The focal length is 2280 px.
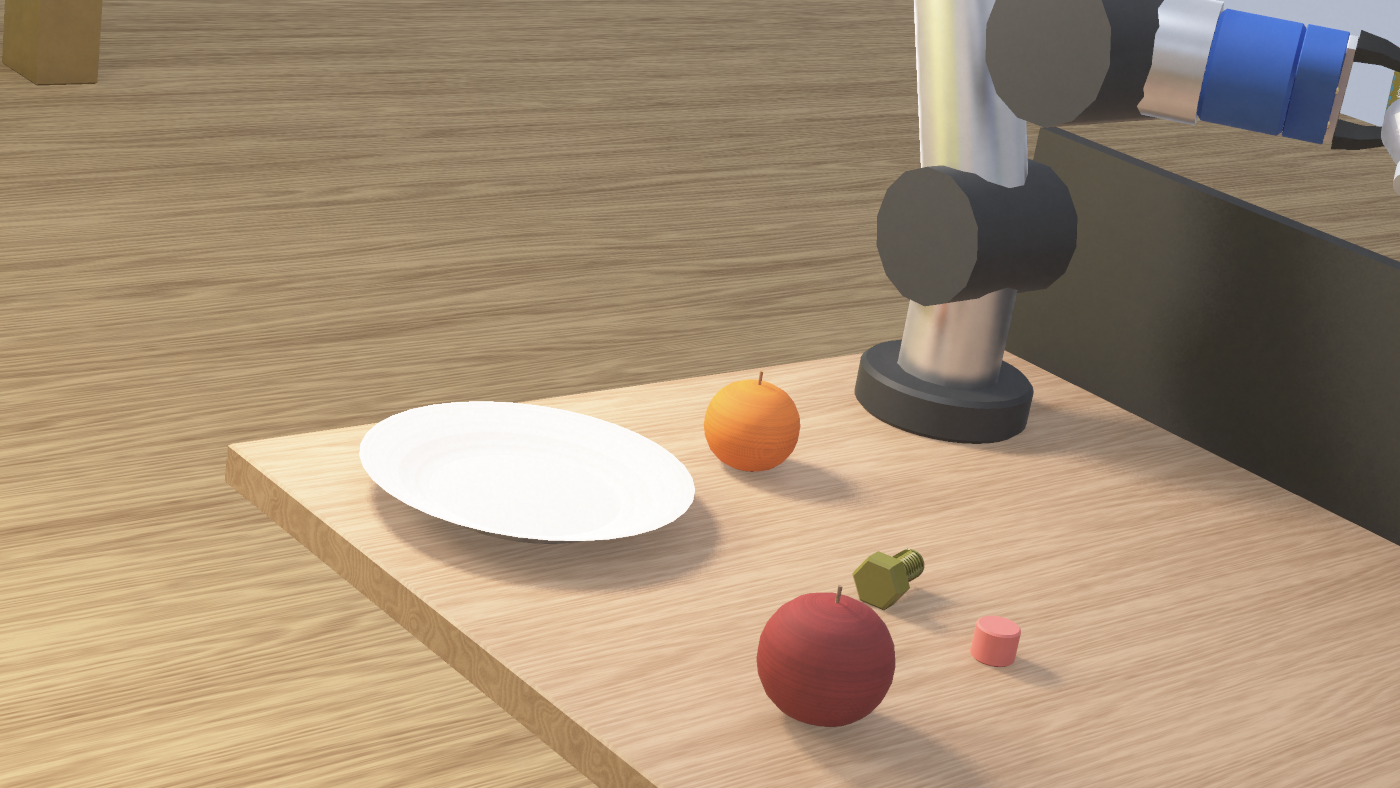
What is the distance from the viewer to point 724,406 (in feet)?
5.262

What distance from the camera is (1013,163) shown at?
1719 mm

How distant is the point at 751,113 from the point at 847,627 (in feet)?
13.416

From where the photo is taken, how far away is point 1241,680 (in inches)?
56.62

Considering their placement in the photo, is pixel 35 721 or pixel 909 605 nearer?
pixel 909 605

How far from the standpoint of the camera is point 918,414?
1.741m

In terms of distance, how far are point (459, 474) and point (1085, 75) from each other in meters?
0.488

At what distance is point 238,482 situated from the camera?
1530mm

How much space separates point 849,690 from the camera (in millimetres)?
1260

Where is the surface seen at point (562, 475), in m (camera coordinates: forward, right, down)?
(1.562, -0.094, 0.056)

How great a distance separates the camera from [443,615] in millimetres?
1354

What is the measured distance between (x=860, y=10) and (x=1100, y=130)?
120.2 centimetres

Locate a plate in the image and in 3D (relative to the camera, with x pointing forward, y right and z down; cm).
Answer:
(527, 472), at (155.7, -11.8, 5.4)

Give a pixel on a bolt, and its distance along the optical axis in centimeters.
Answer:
[887,577], 144.2 centimeters

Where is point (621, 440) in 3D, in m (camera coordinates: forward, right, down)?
(1.595, -0.055, 0.032)

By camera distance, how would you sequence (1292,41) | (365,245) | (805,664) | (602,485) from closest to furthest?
(805,664) < (1292,41) < (602,485) < (365,245)

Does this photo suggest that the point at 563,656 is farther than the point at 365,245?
No

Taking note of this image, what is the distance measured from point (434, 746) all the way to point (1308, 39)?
133.9 cm

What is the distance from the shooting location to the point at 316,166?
4345 millimetres
